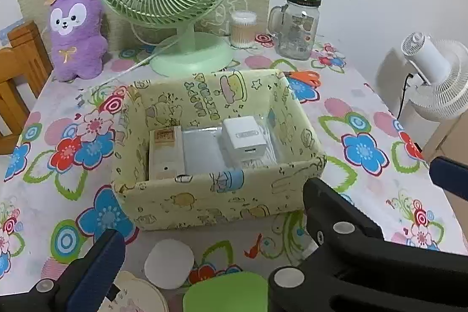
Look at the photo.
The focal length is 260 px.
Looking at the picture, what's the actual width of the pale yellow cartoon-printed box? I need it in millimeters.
about 196 mm
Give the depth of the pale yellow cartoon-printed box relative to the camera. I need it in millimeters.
about 328 mm
